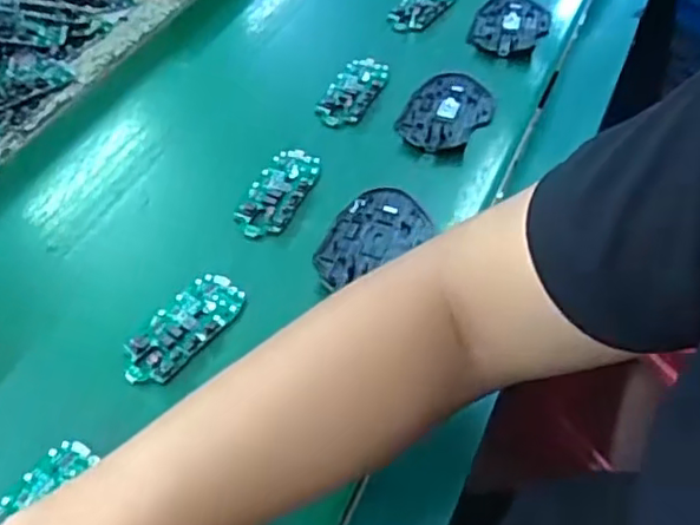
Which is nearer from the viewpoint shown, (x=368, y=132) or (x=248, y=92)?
(x=368, y=132)

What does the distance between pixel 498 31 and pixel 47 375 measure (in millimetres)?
544

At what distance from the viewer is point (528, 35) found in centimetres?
73.2

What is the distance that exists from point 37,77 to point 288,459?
0.514 m

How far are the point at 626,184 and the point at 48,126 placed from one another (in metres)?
0.537

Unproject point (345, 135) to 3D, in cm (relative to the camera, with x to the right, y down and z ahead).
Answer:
(-0.6, -11.6, 63.7)

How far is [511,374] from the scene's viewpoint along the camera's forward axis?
37.2 centimetres

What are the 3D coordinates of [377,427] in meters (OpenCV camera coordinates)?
(0.011, 0.077, 0.350)

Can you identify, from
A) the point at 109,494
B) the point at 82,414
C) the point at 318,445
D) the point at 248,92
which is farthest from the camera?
the point at 248,92

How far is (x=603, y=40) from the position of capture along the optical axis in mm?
746

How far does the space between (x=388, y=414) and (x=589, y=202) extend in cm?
13.4

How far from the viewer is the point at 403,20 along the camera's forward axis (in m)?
0.756

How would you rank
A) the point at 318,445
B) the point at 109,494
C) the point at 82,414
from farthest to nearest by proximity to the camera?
the point at 82,414
the point at 318,445
the point at 109,494

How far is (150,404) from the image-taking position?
0.513 meters

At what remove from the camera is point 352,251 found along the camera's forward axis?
553 mm

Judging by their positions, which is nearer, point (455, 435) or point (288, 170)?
point (455, 435)

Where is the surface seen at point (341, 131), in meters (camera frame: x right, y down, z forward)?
(-0.009, -0.120, 0.641)

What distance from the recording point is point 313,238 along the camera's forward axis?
555 mm

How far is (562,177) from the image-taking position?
13.01 inches

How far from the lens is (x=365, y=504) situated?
437 mm

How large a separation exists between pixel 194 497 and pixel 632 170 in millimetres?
227

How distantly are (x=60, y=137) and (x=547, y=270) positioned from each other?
490 millimetres
